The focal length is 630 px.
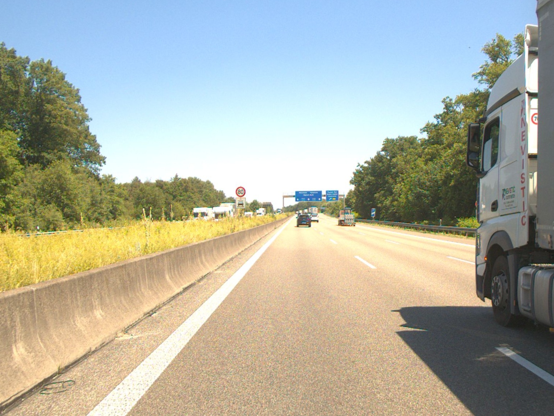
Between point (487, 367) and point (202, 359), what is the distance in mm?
3052

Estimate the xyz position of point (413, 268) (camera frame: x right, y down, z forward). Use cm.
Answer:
(426, 182, 1939)

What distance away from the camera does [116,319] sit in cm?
829

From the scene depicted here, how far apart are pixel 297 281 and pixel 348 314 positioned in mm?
5441

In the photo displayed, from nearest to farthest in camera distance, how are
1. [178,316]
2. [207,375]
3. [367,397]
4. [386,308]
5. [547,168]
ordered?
1. [367,397]
2. [207,375]
3. [547,168]
4. [178,316]
5. [386,308]

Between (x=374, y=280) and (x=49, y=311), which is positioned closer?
(x=49, y=311)

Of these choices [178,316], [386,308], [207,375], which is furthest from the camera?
[386,308]

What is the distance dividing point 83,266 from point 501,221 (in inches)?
232

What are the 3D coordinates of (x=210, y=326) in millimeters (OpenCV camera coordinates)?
(-950, 1606, 9012)

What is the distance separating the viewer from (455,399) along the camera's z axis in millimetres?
5308

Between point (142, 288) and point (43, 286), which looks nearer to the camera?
point (43, 286)

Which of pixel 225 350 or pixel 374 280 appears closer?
pixel 225 350

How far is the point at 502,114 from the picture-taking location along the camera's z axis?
29.0 ft

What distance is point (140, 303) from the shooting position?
31.7 ft

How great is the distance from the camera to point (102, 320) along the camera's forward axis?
792 centimetres

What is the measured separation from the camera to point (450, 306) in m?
11.0

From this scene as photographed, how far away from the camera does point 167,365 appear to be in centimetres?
665

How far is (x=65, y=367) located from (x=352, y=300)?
687cm

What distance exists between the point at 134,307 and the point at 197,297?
10.4 feet

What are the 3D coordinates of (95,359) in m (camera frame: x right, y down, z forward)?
(-1.96, 1.56, 6.91)

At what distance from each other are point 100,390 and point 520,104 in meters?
6.29

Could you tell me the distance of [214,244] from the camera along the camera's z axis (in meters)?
19.8

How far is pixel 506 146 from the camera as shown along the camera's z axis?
871 centimetres
